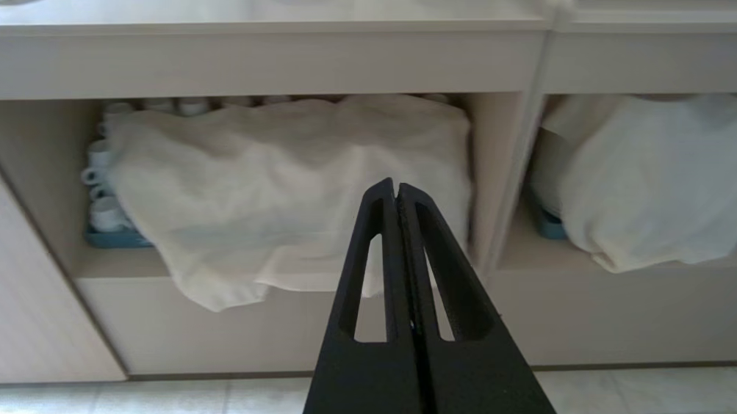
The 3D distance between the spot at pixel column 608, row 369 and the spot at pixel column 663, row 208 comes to 50.1cm.
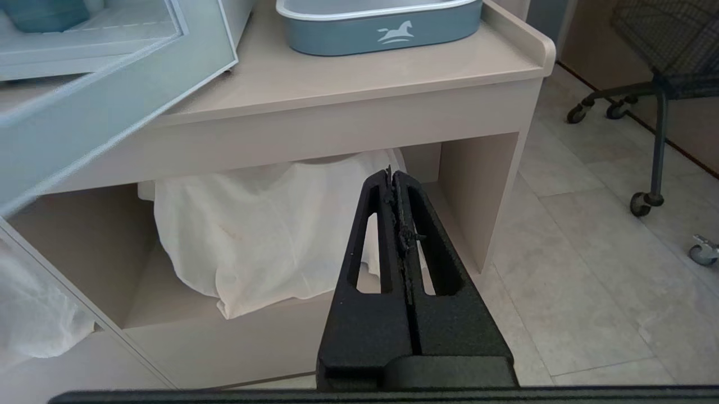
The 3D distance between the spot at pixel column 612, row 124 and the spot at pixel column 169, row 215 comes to 207.5cm.
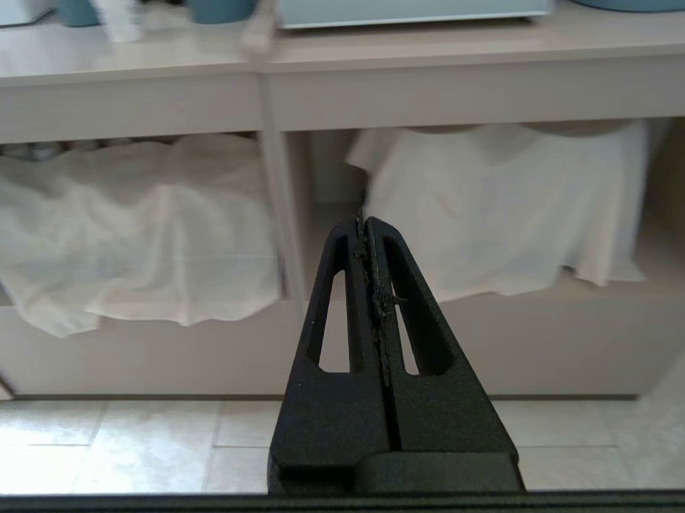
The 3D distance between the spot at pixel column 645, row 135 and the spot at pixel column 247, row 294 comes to 80.9cm.
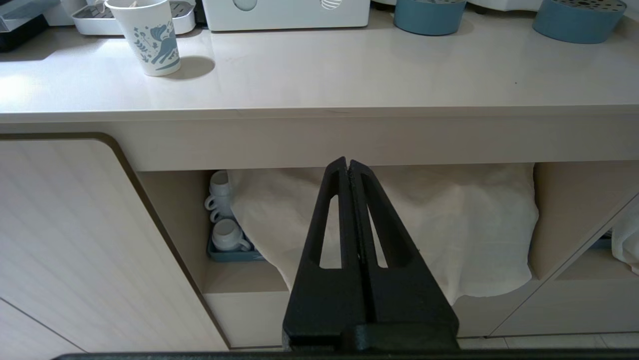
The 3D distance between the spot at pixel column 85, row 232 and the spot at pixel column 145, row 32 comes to 34.9cm.
